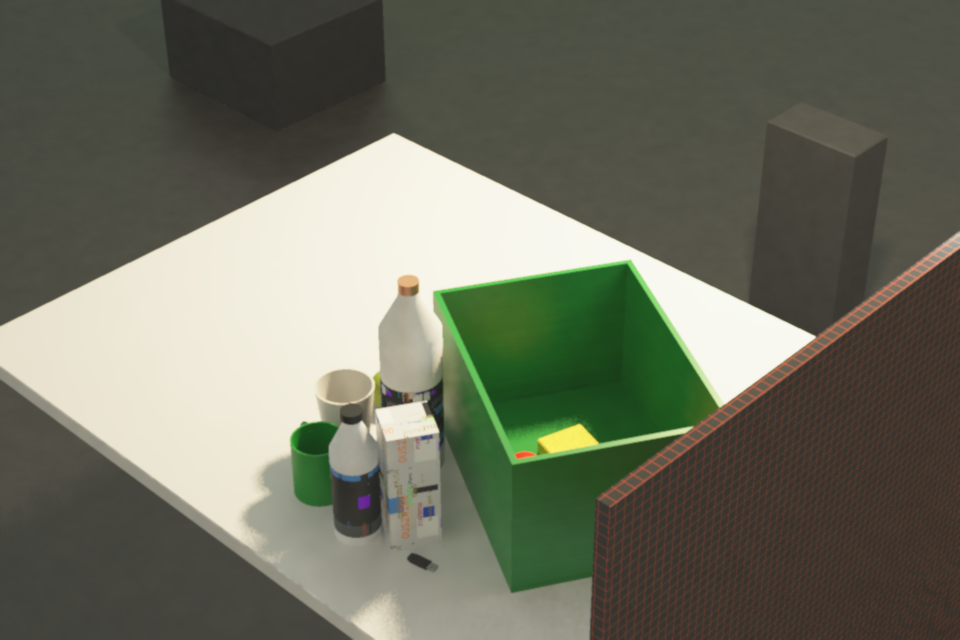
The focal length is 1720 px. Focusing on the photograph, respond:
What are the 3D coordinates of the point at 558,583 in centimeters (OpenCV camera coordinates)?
(10.4, 34.9, 227.8)

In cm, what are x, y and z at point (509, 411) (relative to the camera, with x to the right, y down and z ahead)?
(4.4, 13.7, 257.5)

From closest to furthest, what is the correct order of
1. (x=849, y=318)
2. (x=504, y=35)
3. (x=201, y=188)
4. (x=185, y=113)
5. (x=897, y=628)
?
(x=849, y=318), (x=897, y=628), (x=201, y=188), (x=185, y=113), (x=504, y=35)

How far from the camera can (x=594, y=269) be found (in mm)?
2499

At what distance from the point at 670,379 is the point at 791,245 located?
6.171 ft

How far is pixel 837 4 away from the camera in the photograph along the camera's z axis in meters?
5.859

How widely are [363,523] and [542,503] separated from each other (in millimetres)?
273

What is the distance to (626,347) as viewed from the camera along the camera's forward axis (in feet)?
8.463

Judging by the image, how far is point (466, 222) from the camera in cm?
301.8

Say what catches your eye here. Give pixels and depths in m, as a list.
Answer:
- mug (312, 462): 2.360 m
- plug (422, 562): 2.300 m

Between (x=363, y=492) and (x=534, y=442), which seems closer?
(x=363, y=492)

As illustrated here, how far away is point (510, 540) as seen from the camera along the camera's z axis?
7.273 feet

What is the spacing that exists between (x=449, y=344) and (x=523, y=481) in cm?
30.7

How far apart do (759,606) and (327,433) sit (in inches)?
26.55

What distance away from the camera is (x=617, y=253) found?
293.4cm

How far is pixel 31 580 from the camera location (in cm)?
358.0

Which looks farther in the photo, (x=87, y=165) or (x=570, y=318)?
(x=87, y=165)

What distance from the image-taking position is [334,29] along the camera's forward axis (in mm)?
5147
